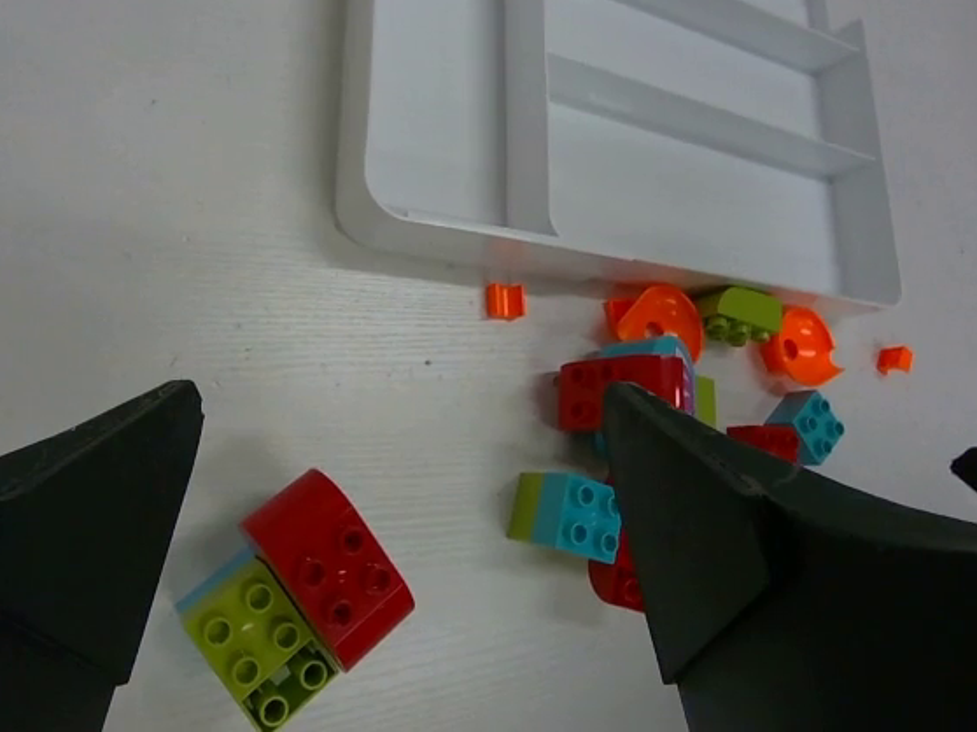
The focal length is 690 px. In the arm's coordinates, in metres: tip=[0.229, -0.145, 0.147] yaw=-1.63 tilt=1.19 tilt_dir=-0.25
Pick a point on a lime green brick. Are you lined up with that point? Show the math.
Lime green brick: at (251, 634)
Going straight down, the gripper lands at: (276, 446)
Error right in the image ≈ -0.013 m
Error up in the image ≈ -0.065 m
Image right, in the arm's axes = (cos(yaw), sin(yaw)) = (cos(-1.63), sin(-1.63)) = (-0.059, -0.998)
Image up, in the arm's axes = (-sin(yaw), cos(yaw)) = (0.998, -0.059)
Move = error right * image right + error up * image up = -0.013 * (-0.059, -0.998) + (-0.065) * (0.998, -0.059) = (-0.064, 0.017) m
Target = tip + move = (0.229, -0.145) + (-0.064, 0.017) = (0.165, -0.128) m
Length of the move = sqrt((-0.064)^2 + 0.017^2) = 0.066 m
Lined up (within 0.02 m)? 0.066 >= 0.02, so no
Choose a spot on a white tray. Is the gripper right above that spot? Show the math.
White tray: at (639, 105)
Going straight down, the gripper lands at: (276, 446)
Error right in the image ≈ 0.188 m
Error up in the image ≈ 0.190 m
Image right, in the arm's axes = (cos(yaw), sin(yaw)) = (cos(-1.63), sin(-1.63)) = (-0.059, -0.998)
Image up, in the arm's axes = (-sin(yaw), cos(yaw)) = (0.998, -0.059)
Move = error right * image right + error up * image up = 0.188 * (-0.059, -0.998) + 0.190 * (0.998, -0.059) = (0.179, -0.199) m
Target = tip + move = (0.229, -0.145) + (0.179, -0.199) = (0.408, -0.344) m
Length of the move = sqrt(0.179^2 + (-0.199)^2) = 0.268 m
Lined up (within 0.02 m)? 0.268 >= 0.02, so no
